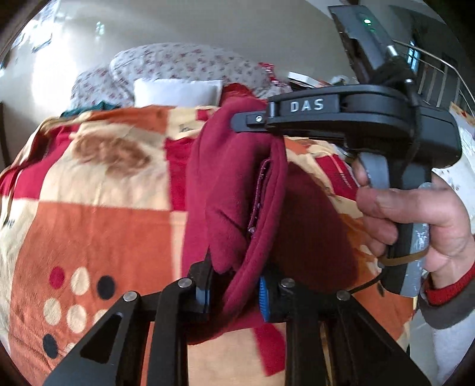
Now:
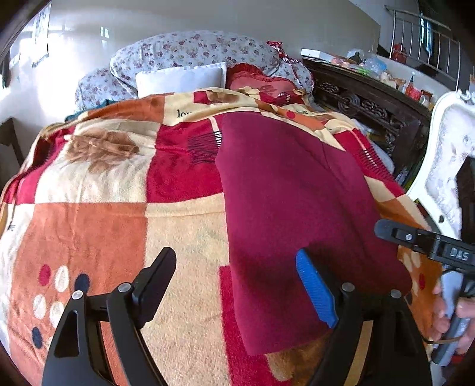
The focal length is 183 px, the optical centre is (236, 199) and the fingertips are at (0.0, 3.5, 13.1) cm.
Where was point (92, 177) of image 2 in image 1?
[113, 182]
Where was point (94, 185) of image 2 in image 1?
[115, 190]
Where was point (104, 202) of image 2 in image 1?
[126, 208]
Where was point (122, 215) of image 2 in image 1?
[146, 221]
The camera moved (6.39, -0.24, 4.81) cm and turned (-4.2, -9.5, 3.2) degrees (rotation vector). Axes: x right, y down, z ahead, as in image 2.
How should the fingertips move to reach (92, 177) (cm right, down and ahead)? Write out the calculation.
Same point in image 1: (113, 182)
Lens distortion: too large to triangulate
Depth by eye: about 21.1 cm
Right of the camera: about -21.7 cm
Down from the camera: about -3.4 cm
From the fingertips = (right, down, depth) - fingertips = (-21.7, -3.4, 21.1) - (0.0, 3.5, 13.1) = (-21.7, -6.9, 8.0) cm
If I closed now, would that point be between the fingertips? no
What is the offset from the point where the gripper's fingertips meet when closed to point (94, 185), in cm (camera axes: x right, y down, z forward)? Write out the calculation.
Same point in image 1: (115, 190)
Lens distortion: too large to triangulate
Depth by eye: about 20.7 cm
Right of the camera: about -20.7 cm
Down from the camera: about -2.1 cm
From the fingertips = (right, down, depth) - fingertips = (-20.7, -2.1, 20.7) - (0.0, 3.5, 13.1) = (-20.7, -5.6, 7.6) cm
If I closed now, would that point be between the fingertips? no
